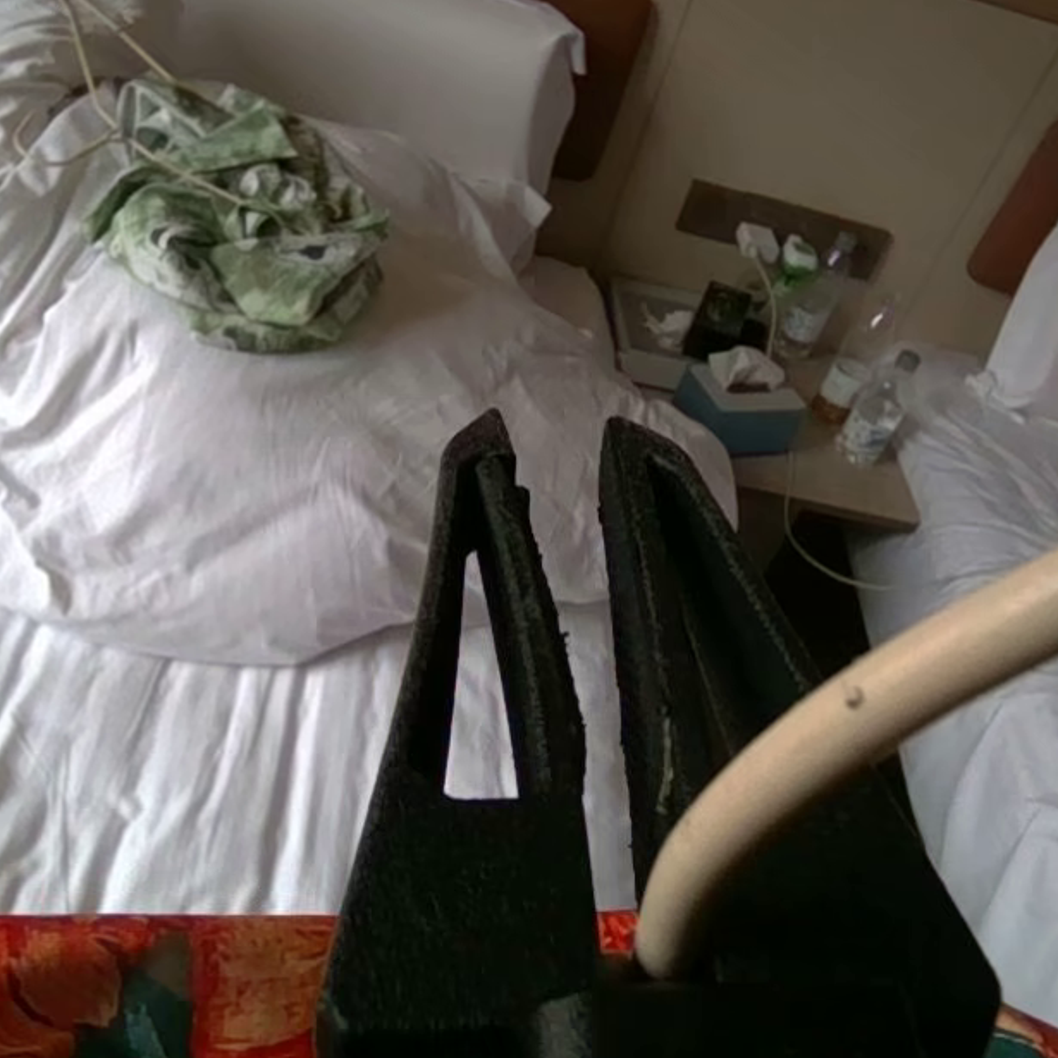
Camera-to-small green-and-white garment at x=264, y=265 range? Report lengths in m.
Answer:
0.958 m
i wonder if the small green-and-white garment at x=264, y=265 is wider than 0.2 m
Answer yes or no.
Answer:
yes
